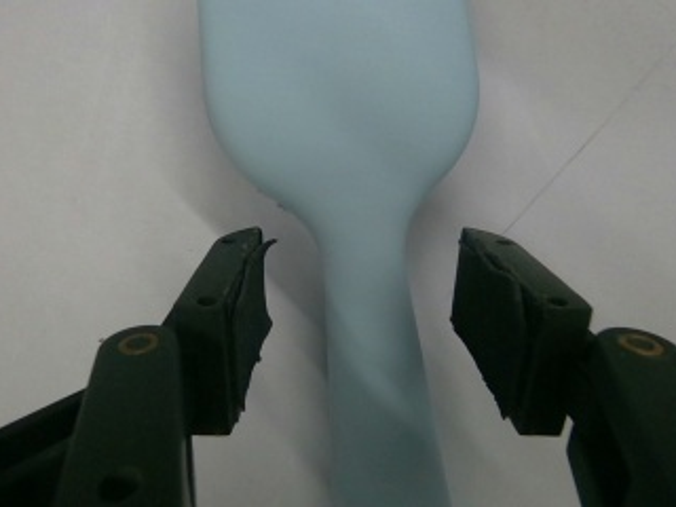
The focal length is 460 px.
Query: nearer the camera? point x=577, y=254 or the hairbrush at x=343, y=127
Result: the hairbrush at x=343, y=127
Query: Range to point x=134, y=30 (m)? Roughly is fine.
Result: 0.15 m
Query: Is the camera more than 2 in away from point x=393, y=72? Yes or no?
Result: yes
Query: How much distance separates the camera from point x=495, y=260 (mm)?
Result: 90 mm
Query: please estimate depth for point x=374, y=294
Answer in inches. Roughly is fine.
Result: 4 in
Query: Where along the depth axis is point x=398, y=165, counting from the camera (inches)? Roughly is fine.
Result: 4 in
